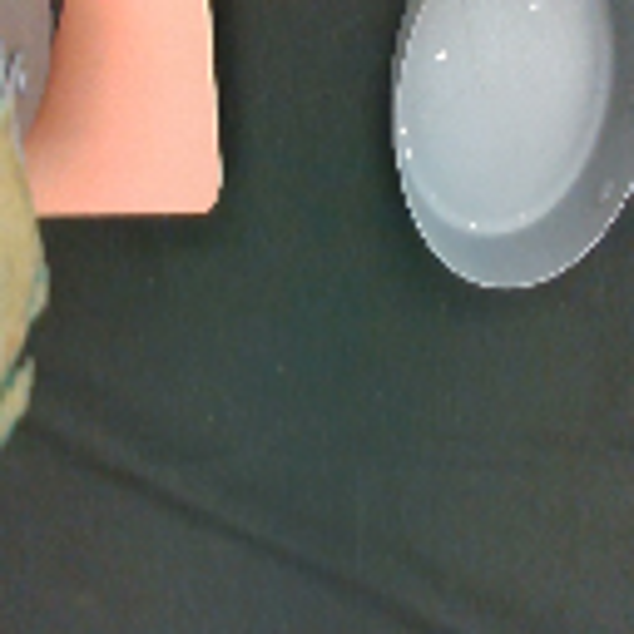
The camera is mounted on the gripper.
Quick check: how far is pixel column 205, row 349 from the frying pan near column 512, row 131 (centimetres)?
approx. 18.9 cm

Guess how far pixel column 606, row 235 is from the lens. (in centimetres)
approx. 33.2 cm

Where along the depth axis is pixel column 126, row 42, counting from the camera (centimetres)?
approx. 25.6 cm

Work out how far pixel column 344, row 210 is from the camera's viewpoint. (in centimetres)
approx. 32.6 cm

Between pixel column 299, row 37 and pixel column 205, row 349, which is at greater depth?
pixel column 205, row 349

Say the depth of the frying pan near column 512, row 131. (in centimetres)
approx. 31.4 cm

